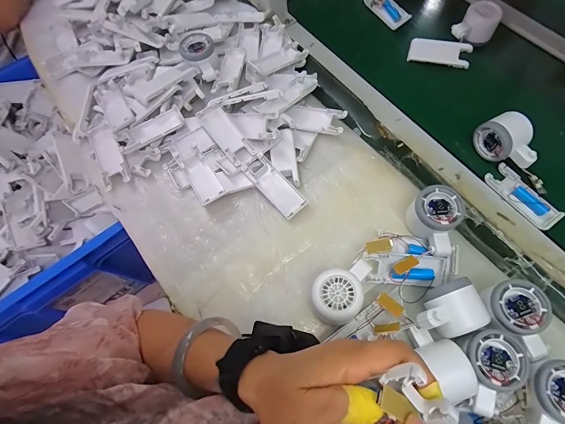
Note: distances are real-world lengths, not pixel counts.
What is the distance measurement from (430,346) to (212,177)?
0.361 metres

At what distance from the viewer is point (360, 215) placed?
1.414 ft

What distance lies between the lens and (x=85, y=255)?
52.0cm

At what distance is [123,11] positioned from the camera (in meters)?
0.589

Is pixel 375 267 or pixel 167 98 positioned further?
pixel 167 98

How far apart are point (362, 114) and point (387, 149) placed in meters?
0.076

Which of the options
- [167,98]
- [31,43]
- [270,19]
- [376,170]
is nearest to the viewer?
[376,170]

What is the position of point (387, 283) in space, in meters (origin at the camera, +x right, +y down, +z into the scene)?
(0.134, 0.090, 0.392)

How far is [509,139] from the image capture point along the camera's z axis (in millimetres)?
421

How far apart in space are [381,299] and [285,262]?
0.422ft

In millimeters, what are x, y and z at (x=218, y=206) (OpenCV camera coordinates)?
(-91, -8, 472)

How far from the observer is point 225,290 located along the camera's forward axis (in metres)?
0.411

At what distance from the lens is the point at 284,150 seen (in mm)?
483

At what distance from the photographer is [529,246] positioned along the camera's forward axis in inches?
15.81

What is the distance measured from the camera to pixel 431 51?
542 mm

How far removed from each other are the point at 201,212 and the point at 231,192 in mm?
51

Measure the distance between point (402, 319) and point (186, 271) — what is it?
0.280 m

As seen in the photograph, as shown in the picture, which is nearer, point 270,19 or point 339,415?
point 339,415

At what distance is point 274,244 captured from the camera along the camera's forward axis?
0.430m

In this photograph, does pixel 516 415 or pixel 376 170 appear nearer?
pixel 516 415

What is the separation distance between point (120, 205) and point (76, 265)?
0.127 m

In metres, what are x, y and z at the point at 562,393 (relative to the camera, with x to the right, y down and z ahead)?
(0.276, 0.179, 0.294)

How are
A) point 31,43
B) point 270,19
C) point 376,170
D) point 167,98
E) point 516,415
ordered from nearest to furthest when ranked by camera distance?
point 516,415, point 376,170, point 167,98, point 270,19, point 31,43
